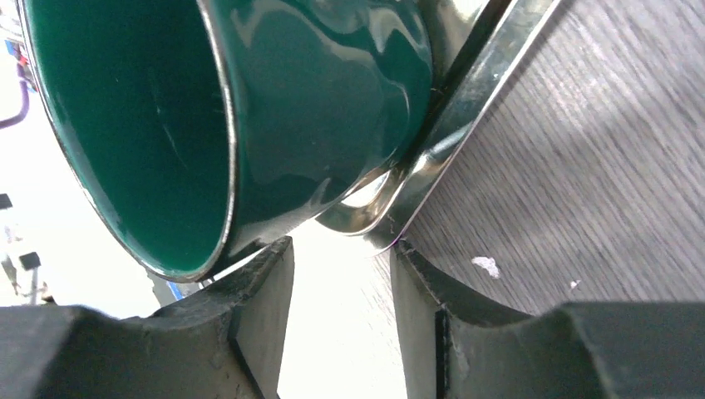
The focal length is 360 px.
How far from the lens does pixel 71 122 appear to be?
92 mm

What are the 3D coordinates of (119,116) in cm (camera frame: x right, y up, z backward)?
(-6.4, 2.4, -10.0)

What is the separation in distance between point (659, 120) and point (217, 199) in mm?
120

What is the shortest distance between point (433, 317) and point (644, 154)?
0.238 feet

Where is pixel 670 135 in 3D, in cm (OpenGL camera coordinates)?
(8.1, 1.7, -9.0)

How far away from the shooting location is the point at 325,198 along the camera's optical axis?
8.5cm

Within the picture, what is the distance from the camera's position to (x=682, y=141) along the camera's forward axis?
0.089m

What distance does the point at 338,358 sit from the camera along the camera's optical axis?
19.8 cm

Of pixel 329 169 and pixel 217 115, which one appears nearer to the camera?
pixel 329 169

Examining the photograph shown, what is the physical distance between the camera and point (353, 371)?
7.61 inches

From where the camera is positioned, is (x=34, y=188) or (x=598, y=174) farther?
(x=34, y=188)

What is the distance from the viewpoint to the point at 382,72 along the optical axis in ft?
0.272

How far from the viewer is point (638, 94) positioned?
91mm

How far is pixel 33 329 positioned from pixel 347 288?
0.496ft

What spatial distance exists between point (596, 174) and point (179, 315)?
11.3cm

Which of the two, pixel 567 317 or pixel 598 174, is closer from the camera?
pixel 567 317

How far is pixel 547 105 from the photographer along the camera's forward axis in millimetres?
104
